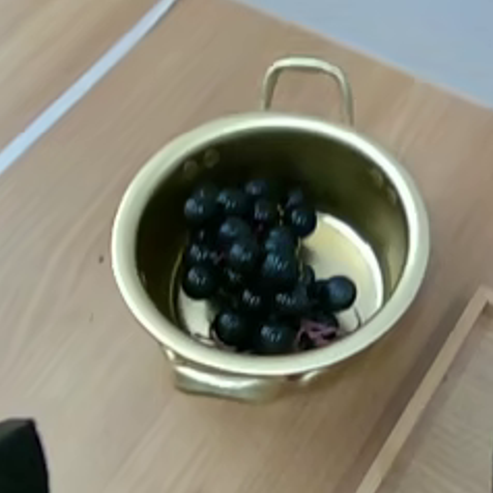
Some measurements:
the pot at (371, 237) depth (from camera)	42.6 cm
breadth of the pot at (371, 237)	15.0 cm
